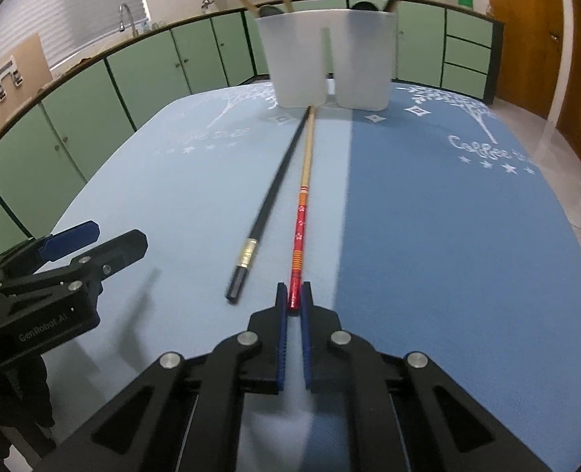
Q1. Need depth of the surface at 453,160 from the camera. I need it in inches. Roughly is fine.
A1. 7 inches.

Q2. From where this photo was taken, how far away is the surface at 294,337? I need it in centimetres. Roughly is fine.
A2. 12 centimetres.

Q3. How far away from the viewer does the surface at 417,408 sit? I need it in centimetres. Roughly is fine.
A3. 5 centimetres.

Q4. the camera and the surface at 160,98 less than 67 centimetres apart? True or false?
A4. False.

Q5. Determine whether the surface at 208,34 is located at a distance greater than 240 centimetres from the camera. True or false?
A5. False.

